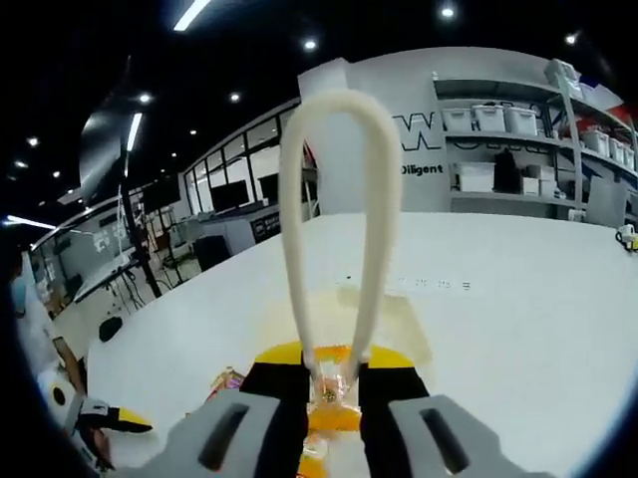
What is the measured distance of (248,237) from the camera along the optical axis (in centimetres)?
208.8

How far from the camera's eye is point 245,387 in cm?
5.9

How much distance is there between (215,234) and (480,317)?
2749mm

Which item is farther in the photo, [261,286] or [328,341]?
[261,286]

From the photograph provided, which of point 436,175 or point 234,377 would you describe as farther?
point 436,175

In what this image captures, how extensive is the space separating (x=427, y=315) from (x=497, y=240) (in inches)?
15.85

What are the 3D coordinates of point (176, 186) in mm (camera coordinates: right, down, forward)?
(-1822, -752, 1915)

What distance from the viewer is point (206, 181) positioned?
4610 millimetres

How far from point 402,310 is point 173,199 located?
2.62 m

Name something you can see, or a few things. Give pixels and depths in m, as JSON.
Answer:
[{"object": "small yellow-wrapped food", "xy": [329, 395], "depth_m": 0.101}]

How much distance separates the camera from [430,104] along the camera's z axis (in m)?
1.78

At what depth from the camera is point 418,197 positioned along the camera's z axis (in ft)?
7.62

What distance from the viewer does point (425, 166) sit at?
7.000 feet

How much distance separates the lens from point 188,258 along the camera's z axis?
3.55 metres

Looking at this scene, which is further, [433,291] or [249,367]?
[433,291]

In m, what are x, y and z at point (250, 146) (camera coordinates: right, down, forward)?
(-1.618, -2.085, 3.654)

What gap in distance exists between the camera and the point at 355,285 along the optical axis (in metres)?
0.40

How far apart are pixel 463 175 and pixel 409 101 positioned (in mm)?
1156
